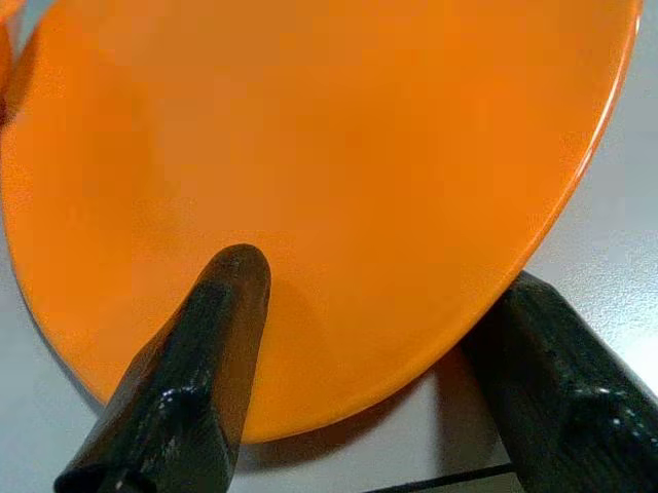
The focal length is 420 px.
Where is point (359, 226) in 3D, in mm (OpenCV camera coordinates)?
(7, -3, 103)

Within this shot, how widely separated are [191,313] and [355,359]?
35 millimetres

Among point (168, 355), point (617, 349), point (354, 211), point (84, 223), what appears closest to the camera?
point (168, 355)

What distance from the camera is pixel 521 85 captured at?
0.09 meters

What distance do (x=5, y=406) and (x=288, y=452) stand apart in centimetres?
8.9

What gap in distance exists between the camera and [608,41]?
82 mm

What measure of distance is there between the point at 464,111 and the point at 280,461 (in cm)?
8.9

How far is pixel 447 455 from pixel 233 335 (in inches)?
1.97

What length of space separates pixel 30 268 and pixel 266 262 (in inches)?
3.71

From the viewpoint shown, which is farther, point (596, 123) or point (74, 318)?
point (74, 318)

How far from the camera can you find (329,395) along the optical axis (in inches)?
3.41

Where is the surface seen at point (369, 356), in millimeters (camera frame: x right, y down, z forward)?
(8, 24, 86)

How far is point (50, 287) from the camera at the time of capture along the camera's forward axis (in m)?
0.13

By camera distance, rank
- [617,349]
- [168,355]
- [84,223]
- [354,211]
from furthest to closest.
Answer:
[84,223]
[354,211]
[617,349]
[168,355]

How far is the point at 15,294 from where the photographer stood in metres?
0.14

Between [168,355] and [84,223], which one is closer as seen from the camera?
[168,355]

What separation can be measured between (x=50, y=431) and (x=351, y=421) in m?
0.08

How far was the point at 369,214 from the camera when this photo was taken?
103 mm

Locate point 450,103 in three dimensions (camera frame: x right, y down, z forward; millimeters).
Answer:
(29, -33, 101)

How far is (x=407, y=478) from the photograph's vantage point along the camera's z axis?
83 millimetres

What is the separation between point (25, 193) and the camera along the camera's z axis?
156 millimetres

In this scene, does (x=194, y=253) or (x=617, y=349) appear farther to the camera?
(x=194, y=253)

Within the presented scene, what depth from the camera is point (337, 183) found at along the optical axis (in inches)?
4.39
